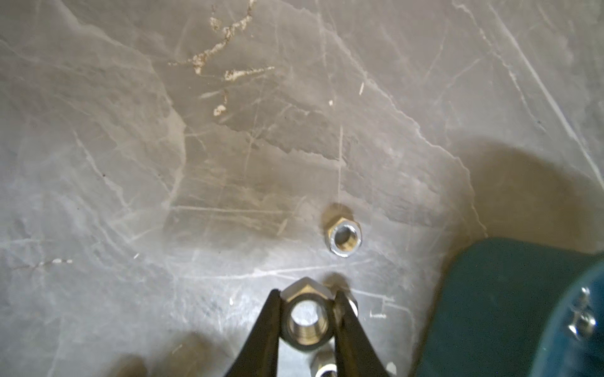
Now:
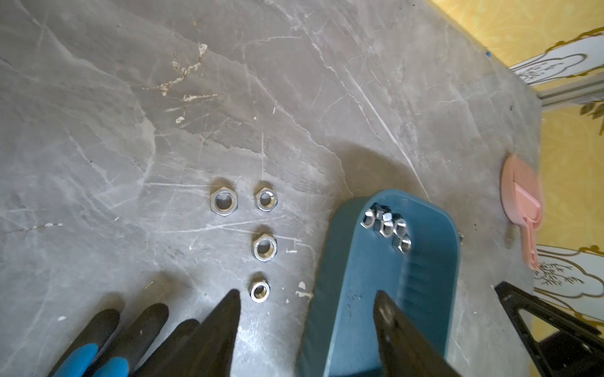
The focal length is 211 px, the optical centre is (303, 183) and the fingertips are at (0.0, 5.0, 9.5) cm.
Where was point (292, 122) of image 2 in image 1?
[391, 106]
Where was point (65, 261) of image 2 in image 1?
[77, 310]
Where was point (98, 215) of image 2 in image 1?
[113, 251]
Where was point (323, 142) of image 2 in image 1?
[441, 140]
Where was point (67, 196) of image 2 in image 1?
[77, 223]
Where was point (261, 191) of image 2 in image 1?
[337, 223]
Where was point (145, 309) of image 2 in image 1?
out of view
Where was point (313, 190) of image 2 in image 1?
[418, 221]
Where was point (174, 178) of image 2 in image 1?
[210, 199]
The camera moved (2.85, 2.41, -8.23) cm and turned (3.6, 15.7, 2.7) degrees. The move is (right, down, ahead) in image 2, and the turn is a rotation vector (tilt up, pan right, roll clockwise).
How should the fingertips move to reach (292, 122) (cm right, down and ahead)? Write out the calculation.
Same point in image 1: (391, 106)
Lens distortion: small
Corrected for the turn = (391, 106) rotated by (-3.6, -15.7, -2.7) degrees = (325, 123)
Disparity in x = 325 - 292 = 33 px
Pixels from centre = 325 - 303 = 22 px
Depth = (focal length * move right - pixels from centre * move ahead) / disparity = (211 * 2.85 - 22 * (-8.23)) / 33 = (601.35 - (-181.06)) / 33 = 782.41 / 33 = 23.7 cm
Right of the camera ~ -1.2 cm
Down from the camera ~ -6.4 cm
Offset = (right, down, depth) - fingertips = (-1.2, -6.4, 23.7) - (0.0, 5.0, 9.5) = (-1.2, -11.4, 14.2) cm
Would closing now pinch that exact spot? no
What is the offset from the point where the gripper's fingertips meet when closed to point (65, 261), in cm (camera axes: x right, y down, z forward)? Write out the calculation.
Same point in image 1: (77, 310)
Lens distortion: small
Corrected for the turn = (77, 310) rotated by (-3.6, -15.7, -2.7) degrees = (-117, 418)
Disparity in x = -117 - 65 = -182 px
Pixels from centre = -117 - 303 = -420 px
Depth = (focal length * move right - pixels from centre * move ahead) / disparity = (211 * 2.85 - (-420) * (-8.23)) / (-182) = (601.35 - 3456.6) / (-182) = -2855.25 / (-182) = 15.7 cm
Right of the camera ~ -17.8 cm
Down from the camera ~ 5.5 cm
Offset = (right, down, depth) - fingertips = (-17.8, 5.5, 15.7) - (0.0, 5.0, 9.5) = (-17.8, 0.5, 6.2) cm
Would closing now pinch that exact spot? no
